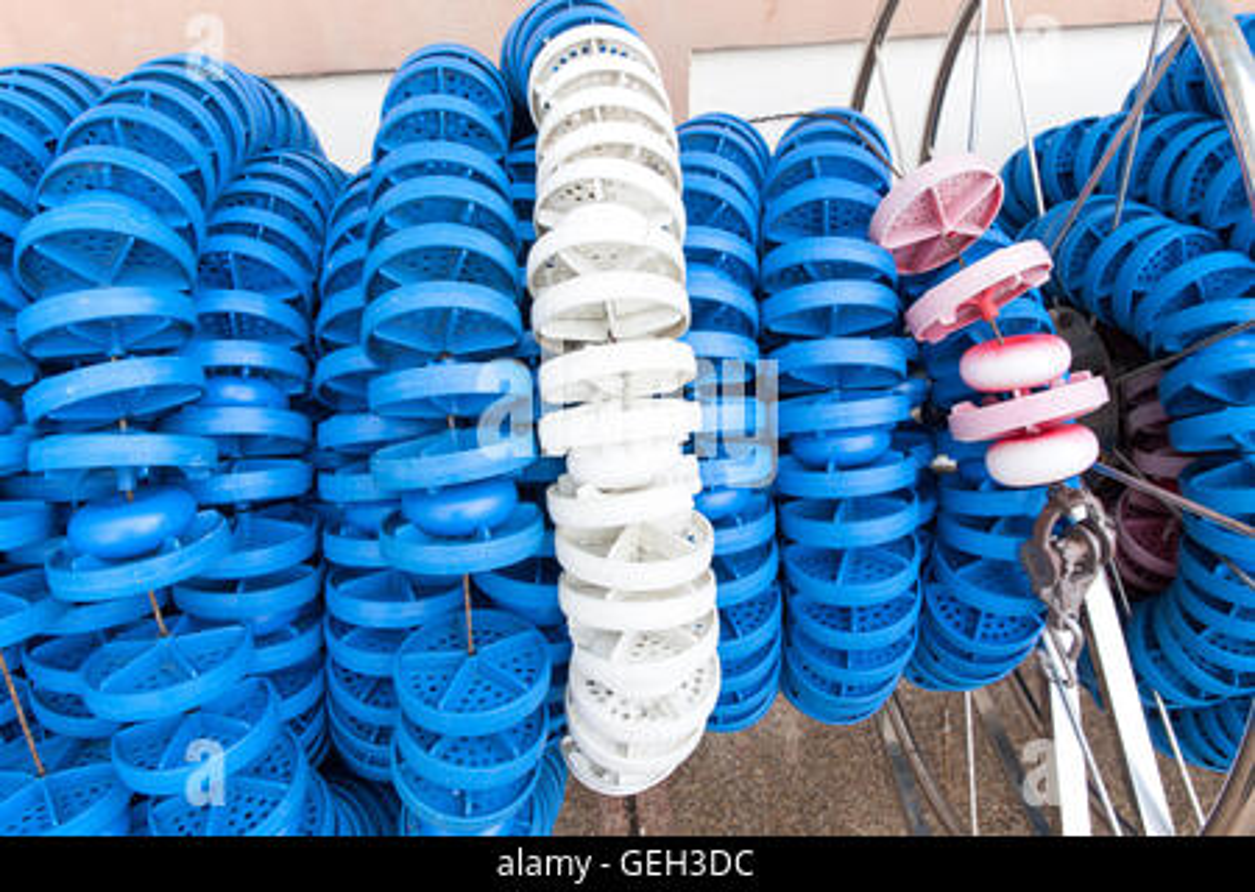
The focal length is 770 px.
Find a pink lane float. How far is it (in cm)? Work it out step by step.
Location: (983, 294)
Opposite edges: (921, 168), (1061, 480)
Apparent size = sqrt((1061 - 921)**2 + (480 - 168)**2) = 342 px
Physical size ~ 23.5 cm
Distance = focal length * physical size / apparent size = 770 * 23.5 / 342 = 52.9 cm
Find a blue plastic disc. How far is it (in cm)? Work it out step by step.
Location: (140, 572)
Opposite edges: (51, 589), (230, 542)
Apparent size = sqrt((230 - 51)**2 + (589 - 542)**2) = 185 px
Physical size ~ 11.6 cm
Distance = focal length * physical size / apparent size = 770 * 11.6 / 185 = 48.3 cm
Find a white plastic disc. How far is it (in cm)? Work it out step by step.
Location: (609, 308)
Opposite edges: (534, 316), (687, 302)
Apparent size = sqrt((687 - 534)**2 + (316 - 302)**2) = 154 px
Physical size ~ 9.8 cm
Distance = focal length * physical size / apparent size = 770 * 9.8 / 154 = 49.0 cm
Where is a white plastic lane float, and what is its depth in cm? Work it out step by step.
Location: (623, 413)
Opposite edges: (595, 29), (645, 787)
Apparent size = sqrt((645 - 595)**2 + (787 - 29)**2) = 760 px
Physical size ~ 48.0 cm
Distance = focal length * physical size / apparent size = 770 * 48.0 / 760 = 48.6 cm
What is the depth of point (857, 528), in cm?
55.6
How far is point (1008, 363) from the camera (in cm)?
51.4
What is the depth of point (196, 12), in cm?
79.0
